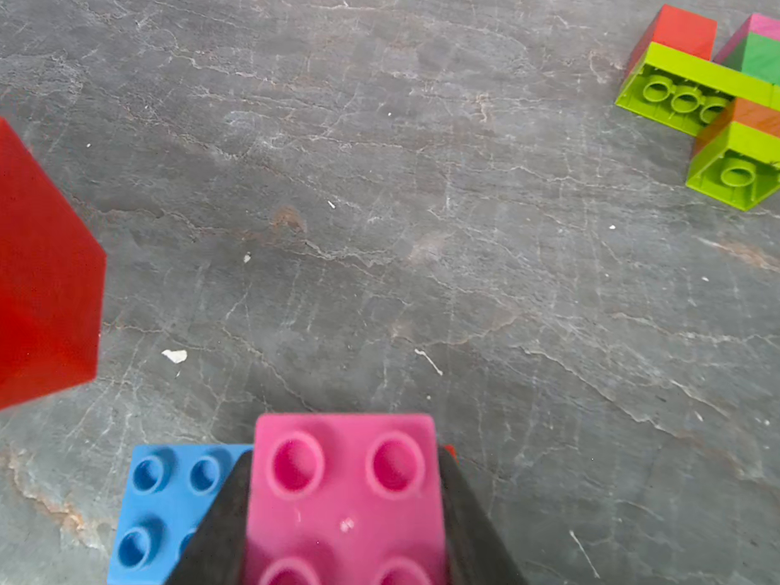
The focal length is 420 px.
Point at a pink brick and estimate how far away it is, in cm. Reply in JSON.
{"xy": [343, 529], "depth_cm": 6.5}
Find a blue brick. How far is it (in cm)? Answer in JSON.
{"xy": [175, 476], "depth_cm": 11.9}
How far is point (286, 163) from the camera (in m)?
0.247
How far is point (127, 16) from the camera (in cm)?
31.0
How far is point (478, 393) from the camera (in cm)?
18.7
